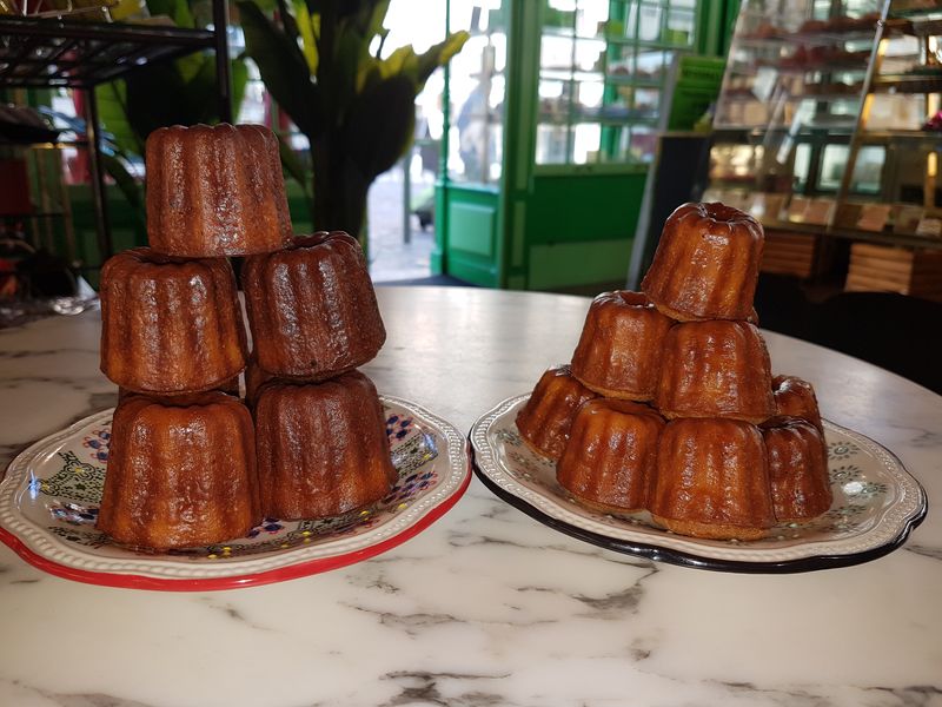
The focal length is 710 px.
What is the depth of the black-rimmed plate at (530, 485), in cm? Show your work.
Edge pixels: (473, 471), (928, 508)
Physical span ≈ 21.7 cm
Apparent span = √((928 - 473)² + (508 - 471)²) = 457 px
Depth = focal length × physical span / apparent span = 710 × 21.7 / 457 = 33.7 cm
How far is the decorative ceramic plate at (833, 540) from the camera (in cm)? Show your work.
Edge pixels: (474, 469), (927, 510)
Physical span ≈ 21.7 cm
Apparent span = √((927 - 474)² + (510 - 469)²) = 455 px
Depth = focal length × physical span / apparent span = 710 × 21.7 / 455 = 33.9 cm
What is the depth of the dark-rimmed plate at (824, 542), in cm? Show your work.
Edge pixels: (472, 465), (928, 508)
Physical span ≈ 21.9 cm
Apparent span = √((928 - 472)² + (508 - 465)²) = 458 px
Depth = focal length × physical span / apparent span = 710 × 21.9 / 458 = 33.9 cm
